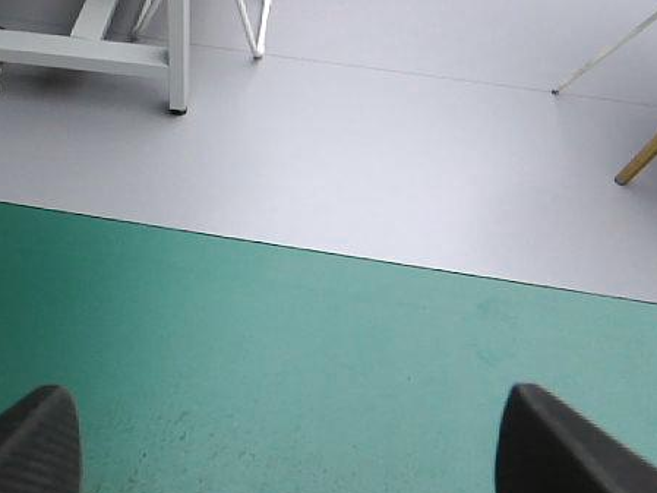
Query: Along the viewing direction, how far away is the point at (435, 57)? Answer in feet.
Result: About 7.9 feet.
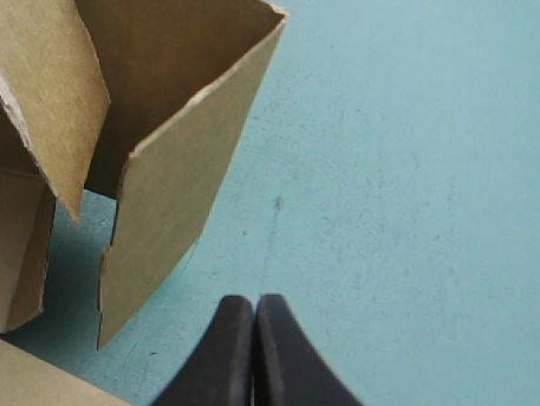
Query: Along the viewing direction, how far away is the point at (490, 97)? Answer in feet.
Result: About 1.8 feet.
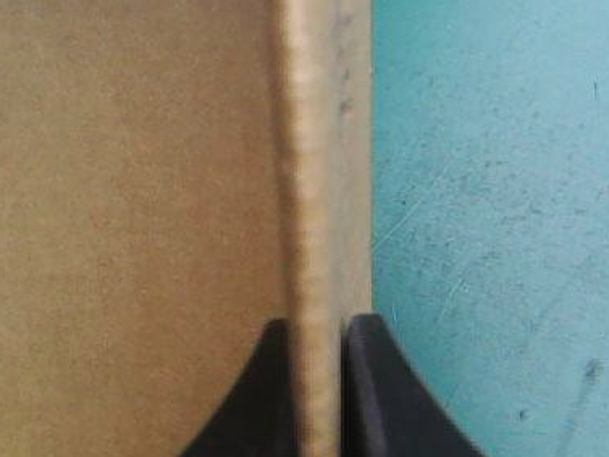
Query: Along the viewing direction, how far away is the point at (451, 212)? Answer in feet.
Result: About 1.3 feet.
